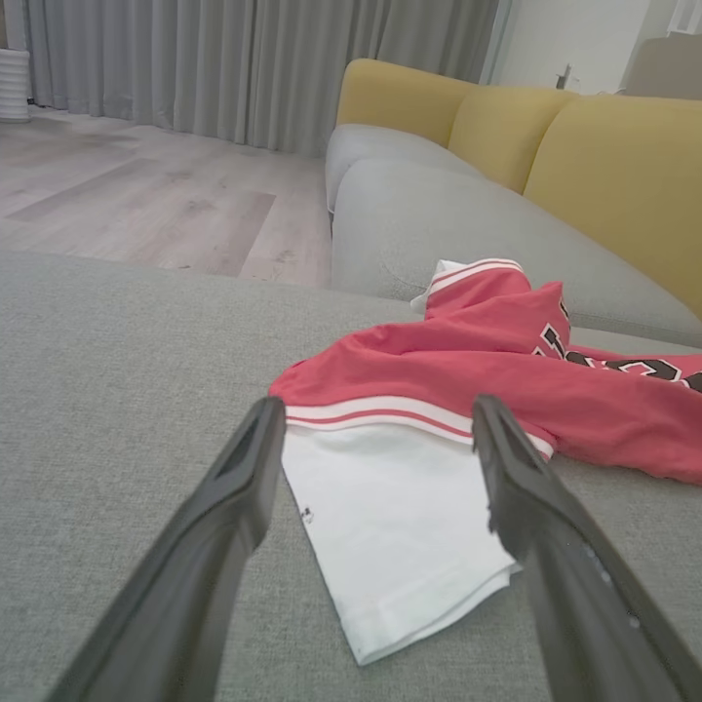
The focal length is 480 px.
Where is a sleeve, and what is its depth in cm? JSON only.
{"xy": [385, 506], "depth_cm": 21.9}
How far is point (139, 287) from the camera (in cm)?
37.9
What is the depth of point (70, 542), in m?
0.180
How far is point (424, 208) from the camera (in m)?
0.902
